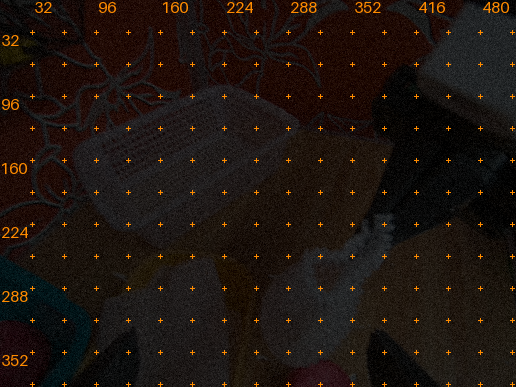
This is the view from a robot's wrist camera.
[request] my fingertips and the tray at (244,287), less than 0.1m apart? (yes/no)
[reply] No
